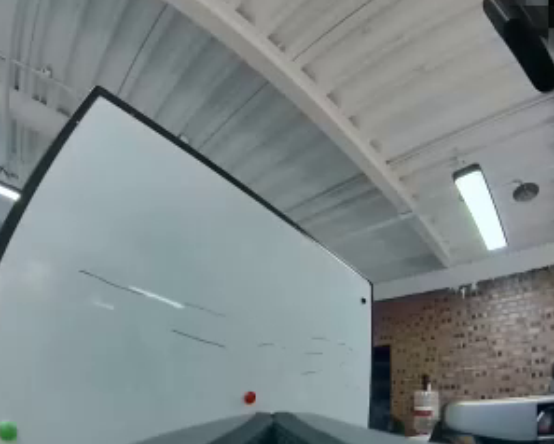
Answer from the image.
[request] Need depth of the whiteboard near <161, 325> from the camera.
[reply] 56.6 cm
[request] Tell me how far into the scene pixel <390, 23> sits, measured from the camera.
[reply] 161.7 cm
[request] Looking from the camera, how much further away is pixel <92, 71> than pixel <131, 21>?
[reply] 31.7 cm
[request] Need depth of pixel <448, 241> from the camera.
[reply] 355.0 cm
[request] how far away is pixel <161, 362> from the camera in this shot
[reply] 53.5 cm
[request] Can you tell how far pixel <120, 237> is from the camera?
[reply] 56.4 cm
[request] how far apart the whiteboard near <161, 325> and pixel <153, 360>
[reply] 8.0 cm
